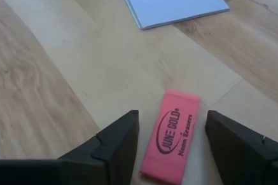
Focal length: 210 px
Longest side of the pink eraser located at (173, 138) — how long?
About 4.4 cm.
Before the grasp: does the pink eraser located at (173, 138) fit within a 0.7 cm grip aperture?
no
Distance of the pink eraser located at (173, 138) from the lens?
Maybe 9.5 cm.
